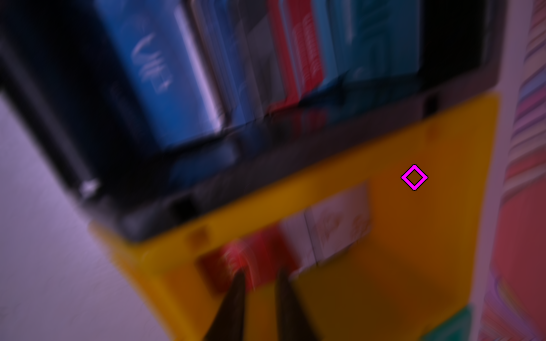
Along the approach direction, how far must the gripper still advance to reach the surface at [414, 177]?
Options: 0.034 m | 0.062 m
0.034 m
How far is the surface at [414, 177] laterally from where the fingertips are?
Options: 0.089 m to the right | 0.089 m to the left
0.089 m to the right
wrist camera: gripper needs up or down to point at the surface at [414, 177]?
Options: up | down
up
